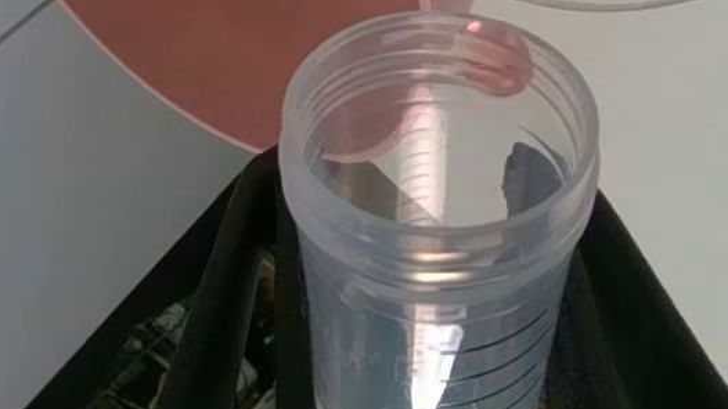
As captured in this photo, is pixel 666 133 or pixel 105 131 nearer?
pixel 666 133

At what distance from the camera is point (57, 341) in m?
0.669

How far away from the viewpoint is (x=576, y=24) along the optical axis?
264 millimetres

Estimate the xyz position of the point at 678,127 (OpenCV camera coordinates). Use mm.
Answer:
(94, -23, 269)

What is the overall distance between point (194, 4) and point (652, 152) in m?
0.150

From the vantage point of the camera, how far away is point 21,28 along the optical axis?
41.5cm

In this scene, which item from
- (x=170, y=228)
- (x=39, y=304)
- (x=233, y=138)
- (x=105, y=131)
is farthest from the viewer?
(x=170, y=228)

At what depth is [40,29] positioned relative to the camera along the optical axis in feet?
1.413

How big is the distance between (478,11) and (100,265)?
1.485ft

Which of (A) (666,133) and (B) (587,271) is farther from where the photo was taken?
(A) (666,133)

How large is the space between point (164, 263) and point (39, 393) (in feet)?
0.506

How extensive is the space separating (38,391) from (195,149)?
0.744 feet

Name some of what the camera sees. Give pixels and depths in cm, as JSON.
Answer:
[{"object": "red pigment test tube", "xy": [436, 264], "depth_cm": 9.4}]

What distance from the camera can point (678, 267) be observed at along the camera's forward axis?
0.317 m

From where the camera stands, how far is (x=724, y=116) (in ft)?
0.837

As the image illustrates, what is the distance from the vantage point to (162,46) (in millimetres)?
271

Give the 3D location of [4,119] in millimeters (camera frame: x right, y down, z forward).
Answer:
(-181, -43, 445)

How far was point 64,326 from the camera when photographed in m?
0.663
